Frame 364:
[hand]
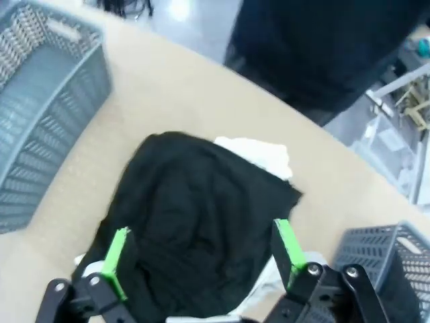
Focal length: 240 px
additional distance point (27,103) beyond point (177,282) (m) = 0.062
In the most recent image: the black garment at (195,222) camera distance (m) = 0.269
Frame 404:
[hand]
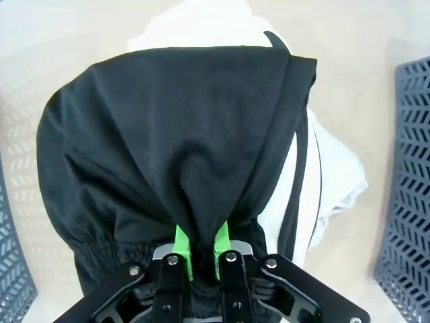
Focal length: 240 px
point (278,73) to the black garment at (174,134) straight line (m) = 0.065
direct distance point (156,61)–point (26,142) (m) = 0.181
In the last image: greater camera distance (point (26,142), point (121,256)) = point (26,142)
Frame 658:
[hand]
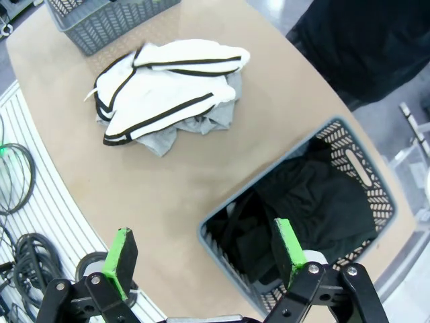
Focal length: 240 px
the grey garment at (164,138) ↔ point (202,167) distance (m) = 0.089
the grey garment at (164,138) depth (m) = 0.451
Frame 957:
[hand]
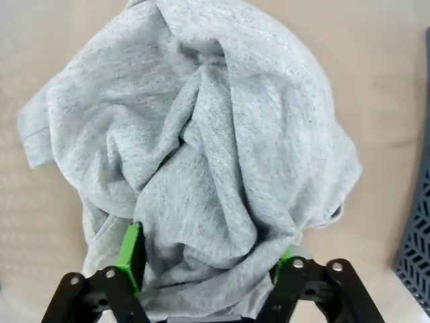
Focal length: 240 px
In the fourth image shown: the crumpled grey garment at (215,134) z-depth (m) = 0.101
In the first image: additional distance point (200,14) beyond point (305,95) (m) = 0.956
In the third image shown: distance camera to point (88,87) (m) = 0.477
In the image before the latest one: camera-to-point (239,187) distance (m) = 0.467
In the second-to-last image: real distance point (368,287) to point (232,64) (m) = 0.411
